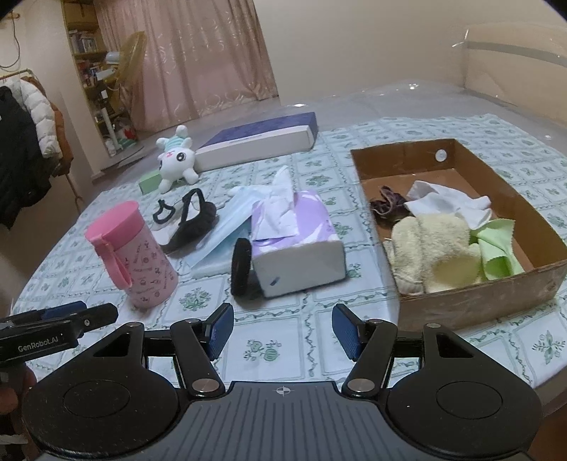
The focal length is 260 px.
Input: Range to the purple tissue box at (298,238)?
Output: 274 mm.
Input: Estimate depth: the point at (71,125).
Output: 1320 mm.
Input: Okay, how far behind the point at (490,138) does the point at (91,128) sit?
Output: 1007 mm.
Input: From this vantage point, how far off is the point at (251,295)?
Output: 318 mm.
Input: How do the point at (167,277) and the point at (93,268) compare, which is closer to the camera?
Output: The point at (167,277).
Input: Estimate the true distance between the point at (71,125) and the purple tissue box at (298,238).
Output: 2025 mm.
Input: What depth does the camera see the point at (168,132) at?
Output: 1921 mm.
